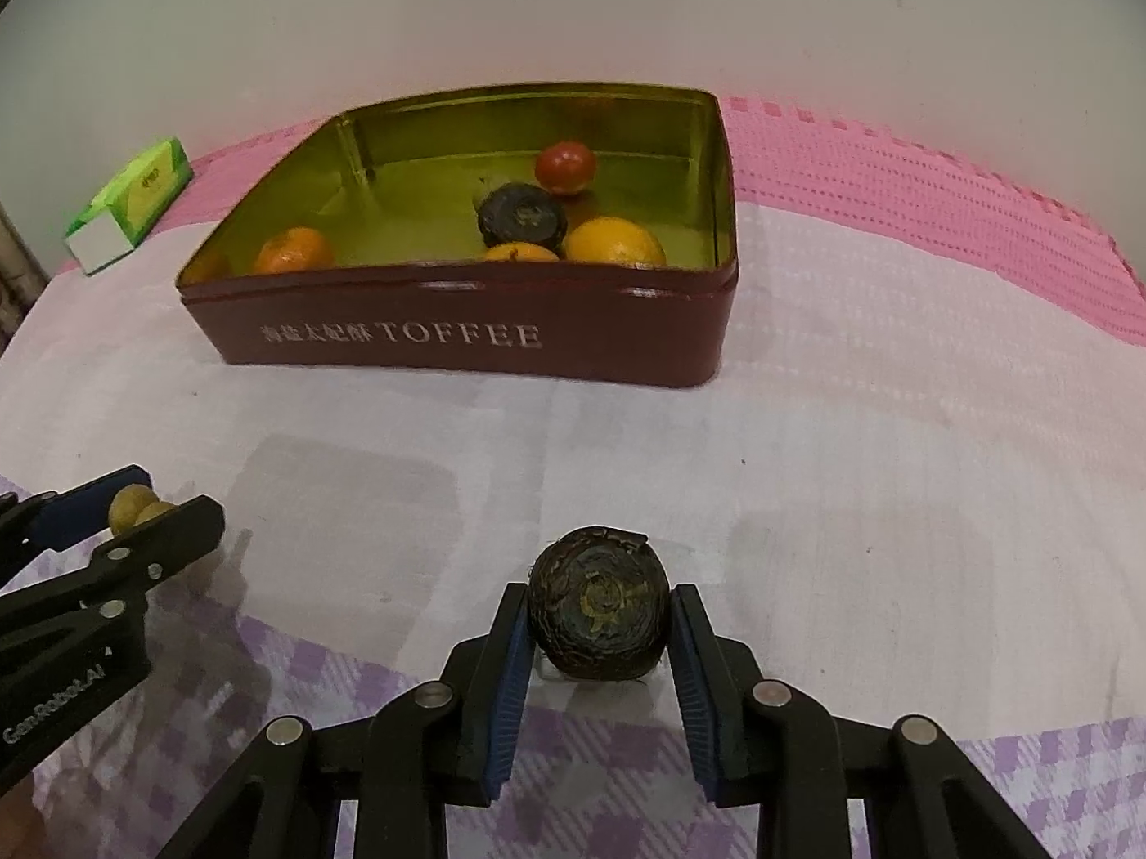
gripper aperture needed for the dark wrinkled fruit at pixel <600, 592>?
(A) 31 mm
(B) 19 mm
A
how far is it the red tomato-like fruit at pixel <564, 168> to the dark wrinkled fruit at pixel <600, 592>
(A) 644 mm
(B) 206 mm
(C) 116 mm
(D) 364 mm
B
Of the two, the dark wrinkled fruit at pixel <600, 592> and the red tomato-like fruit at pixel <564, 168>, which one is farther back?
(A) the dark wrinkled fruit
(B) the red tomato-like fruit
B
